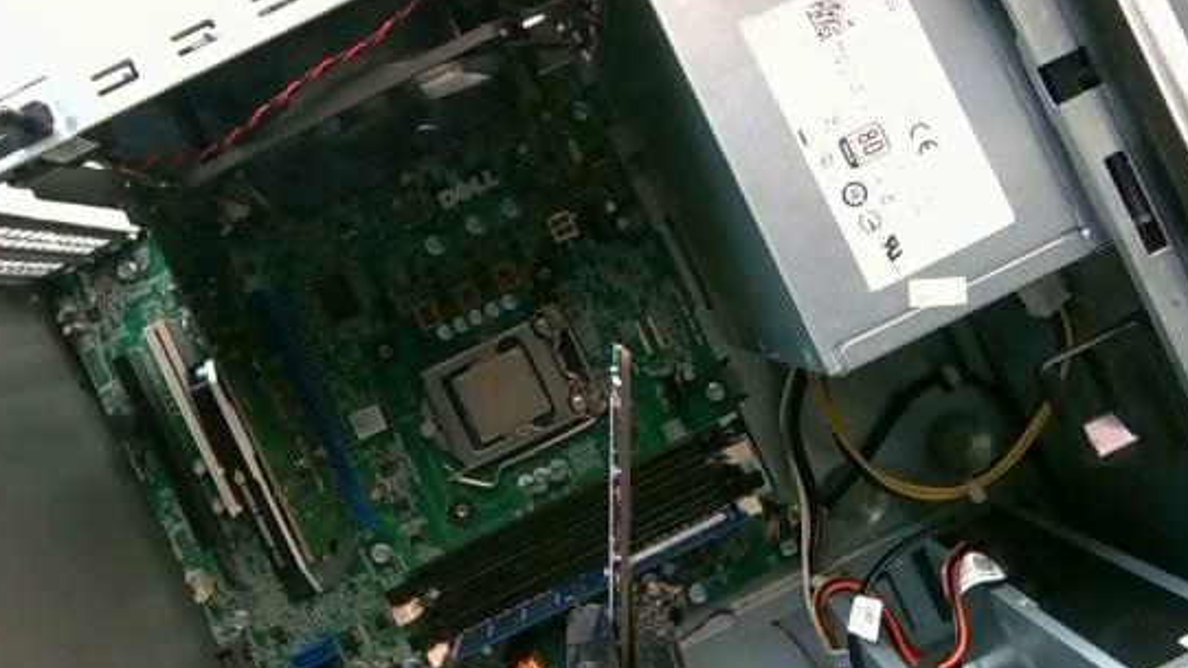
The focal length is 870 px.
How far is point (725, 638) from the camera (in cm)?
38.1
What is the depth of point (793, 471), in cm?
36.5
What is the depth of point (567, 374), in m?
0.364
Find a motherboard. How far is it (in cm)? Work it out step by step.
Location: (352, 392)
Opposite edges: (156, 516), (686, 292)
Size in the image = √((686 − 156)² + (516 − 292)²) = 575 px
Physical size ≈ 24.4 cm
Distance from the camera = focal length × physical size ÷ size in the image = 870 × 24.4 ÷ 575 = 36.9 cm
